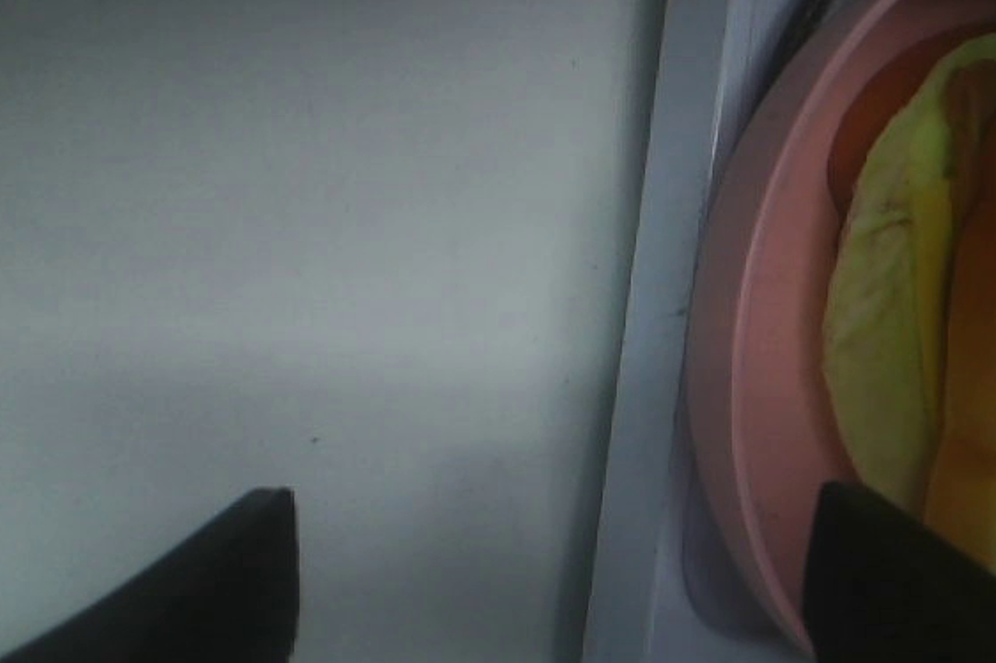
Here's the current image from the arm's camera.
How far does the pink plate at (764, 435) sit from the gripper fingertips?
About 12.6 cm.
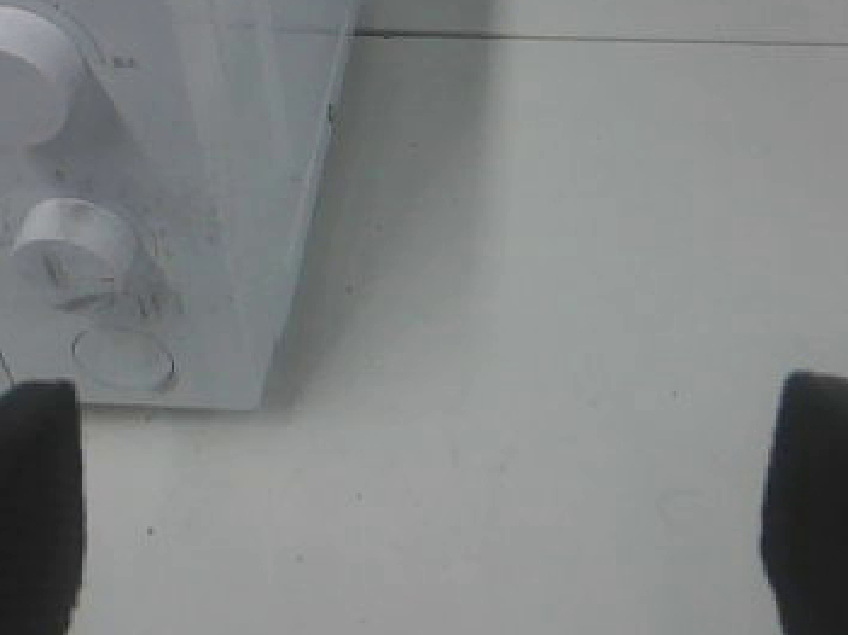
How far does the round button at (13, 71) sit from the gripper fingertips?
About 23.3 cm.
